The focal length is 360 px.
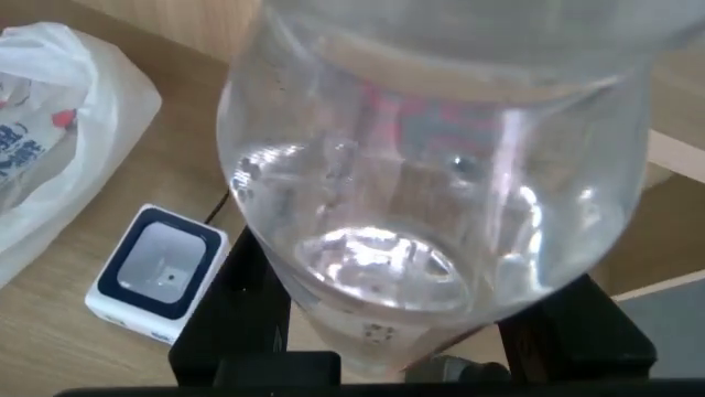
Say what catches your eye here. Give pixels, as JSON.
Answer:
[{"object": "bottle", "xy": [430, 210]}]

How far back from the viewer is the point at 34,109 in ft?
1.38

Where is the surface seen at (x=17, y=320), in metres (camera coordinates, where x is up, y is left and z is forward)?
(-0.117, 0.316, 0.336)

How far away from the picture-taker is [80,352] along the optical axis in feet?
1.10

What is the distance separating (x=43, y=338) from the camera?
1.095 feet

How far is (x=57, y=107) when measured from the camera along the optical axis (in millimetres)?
423

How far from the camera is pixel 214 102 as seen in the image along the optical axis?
511 millimetres

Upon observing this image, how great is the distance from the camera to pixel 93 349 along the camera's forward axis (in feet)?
1.11

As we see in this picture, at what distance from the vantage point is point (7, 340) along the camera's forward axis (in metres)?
0.33

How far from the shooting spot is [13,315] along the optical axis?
33.7cm

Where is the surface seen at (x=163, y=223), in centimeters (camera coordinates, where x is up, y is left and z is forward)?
(-2.9, 20.7, 39.4)
